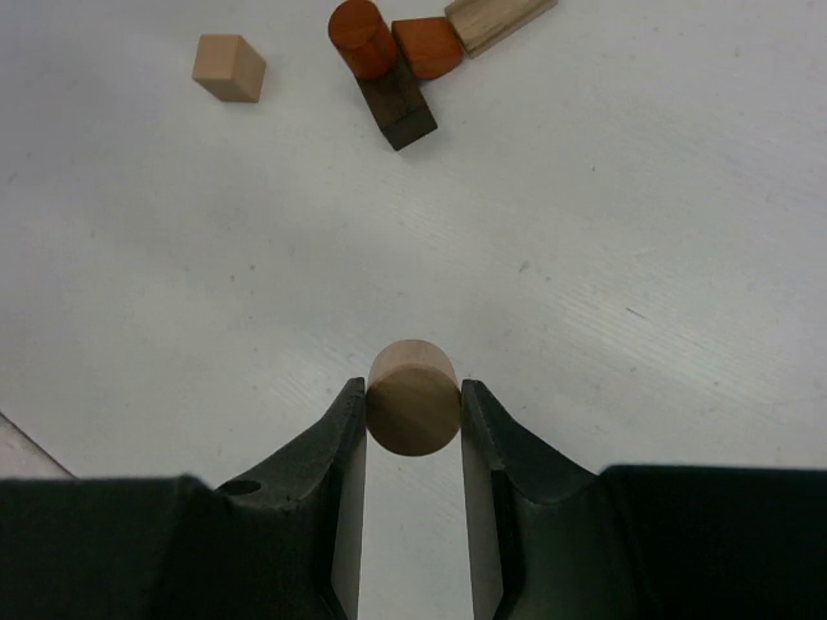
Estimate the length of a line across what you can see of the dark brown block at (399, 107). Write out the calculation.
Real span ≈ 3.7 cm
Edges: (383, 75), (415, 138)
Apparent span = √((415 − 383)² + (138 − 75)²) = 71 px
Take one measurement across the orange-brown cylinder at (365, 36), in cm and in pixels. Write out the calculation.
Real span ≈ 2.7 cm
Edges: (340, 51), (386, 25)
Apparent span = √((386 − 340)² + (51 − 25)²) = 53 px
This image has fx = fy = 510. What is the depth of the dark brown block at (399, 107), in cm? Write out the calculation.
Distance = focal length × real span / apparent span = 510 × 3.7 / 71 = 26.6 cm
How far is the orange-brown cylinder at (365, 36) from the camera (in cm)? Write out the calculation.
Distance = focal length × real span / apparent span = 510 × 2.7 / 53 = 26.0 cm
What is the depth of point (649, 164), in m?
0.262
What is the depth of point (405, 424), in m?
0.142
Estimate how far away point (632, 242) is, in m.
0.264
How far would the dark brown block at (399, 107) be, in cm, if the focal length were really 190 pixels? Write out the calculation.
Distance = focal length × real span / apparent span = 190 × 3.7 / 71 = 9.9 cm
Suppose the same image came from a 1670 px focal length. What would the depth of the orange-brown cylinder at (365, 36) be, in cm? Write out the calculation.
Distance = focal length × real span / apparent span = 1670 × 2.7 / 53 = 85.1 cm
